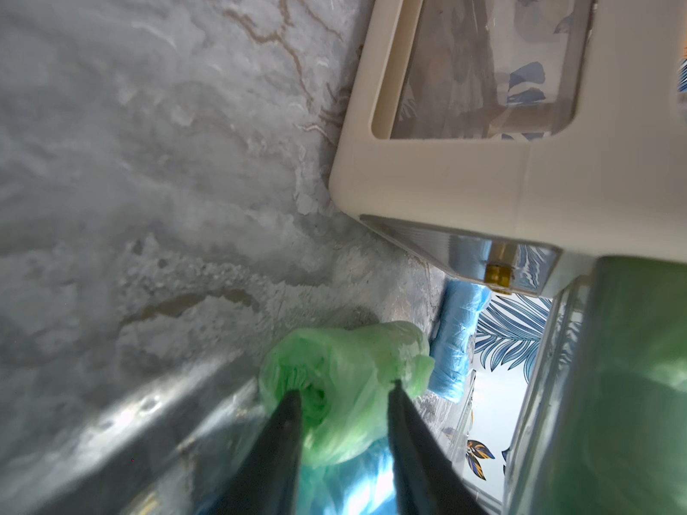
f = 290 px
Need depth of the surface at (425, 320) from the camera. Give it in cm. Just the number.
26.8

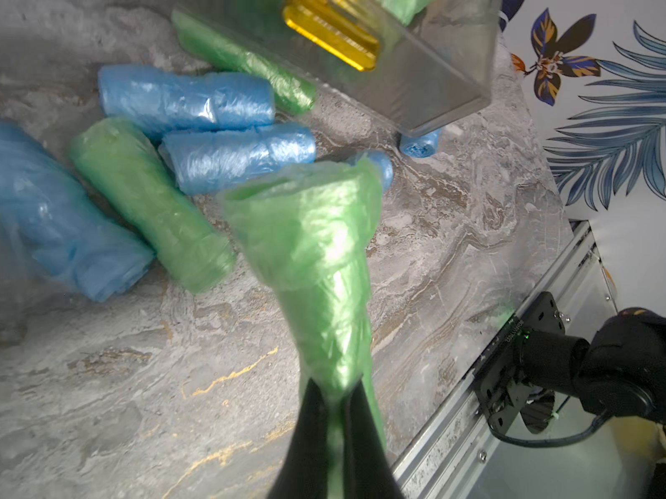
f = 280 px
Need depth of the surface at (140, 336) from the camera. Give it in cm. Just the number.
18.7

